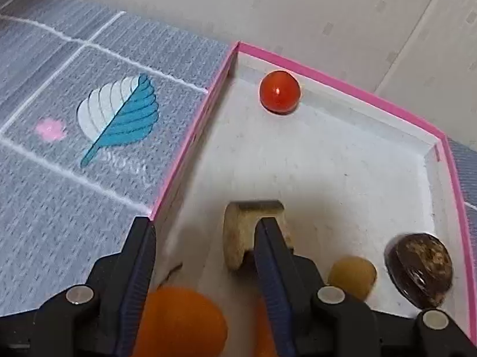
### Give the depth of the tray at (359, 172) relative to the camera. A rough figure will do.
Roughly 23 cm from the viewpoint.

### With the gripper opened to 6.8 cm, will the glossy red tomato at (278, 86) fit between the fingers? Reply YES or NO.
YES

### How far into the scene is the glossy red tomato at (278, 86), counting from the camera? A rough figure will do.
I'd estimate 24 cm.

